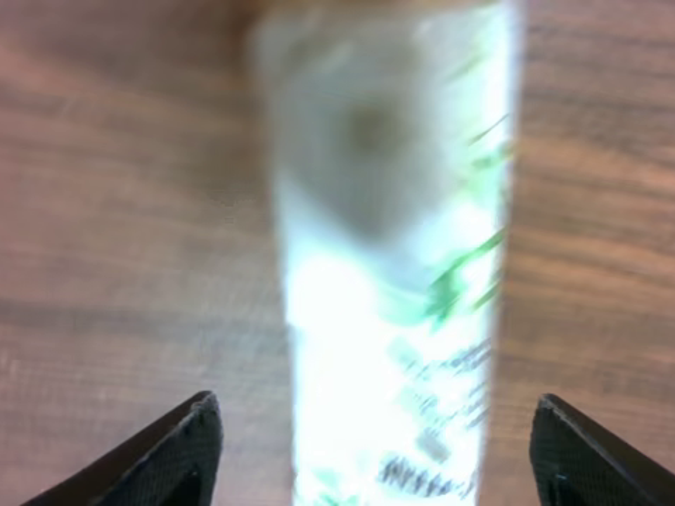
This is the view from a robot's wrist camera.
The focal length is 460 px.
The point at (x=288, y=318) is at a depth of 14.5cm.
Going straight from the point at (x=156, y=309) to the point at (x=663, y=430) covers 19.1cm.
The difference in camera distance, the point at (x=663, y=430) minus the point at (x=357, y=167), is 4.3cm.
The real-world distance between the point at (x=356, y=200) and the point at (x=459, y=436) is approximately 9.8cm.
